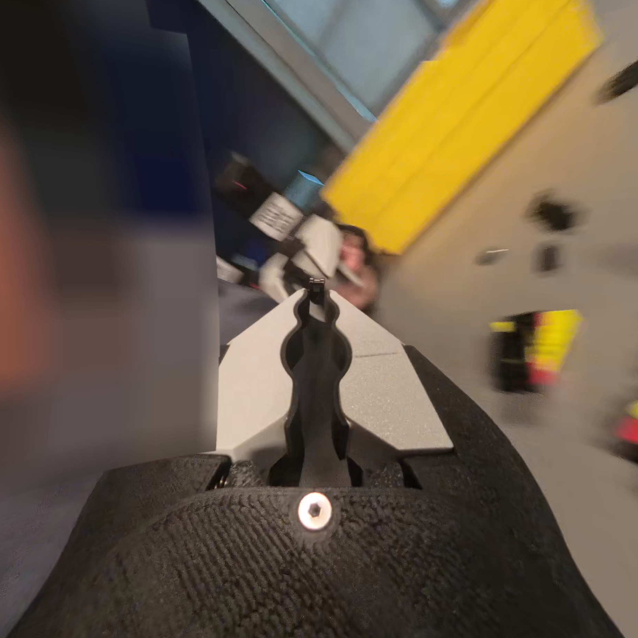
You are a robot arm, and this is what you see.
Of the spot at pixel <583, 317> and the spot at pixel <288, 190>, which lies nearer to the camera? Tell me briefly.
Answer: Should be the spot at pixel <583, 317>.
From the spot at pixel <359, 379>, how far is the spot at pixel <583, 317>? Tell me briefly.
Answer: It comes to 13 cm.
If you measured straight from the spot at pixel <337, 112> to the spot at pixel <537, 122> with a ruler, what would you get? Tell me briefly.
Answer: It comes to 279 cm.
Estimate the depth separation of the spot at pixel <337, 112> relative to the spot at pixel <637, 329>. Tell me briefly.
Answer: Close to 239 cm.
Verify: the spot at pixel <537, 122> has smaller depth from the camera than the spot at pixel <359, 379>.
Answer: No
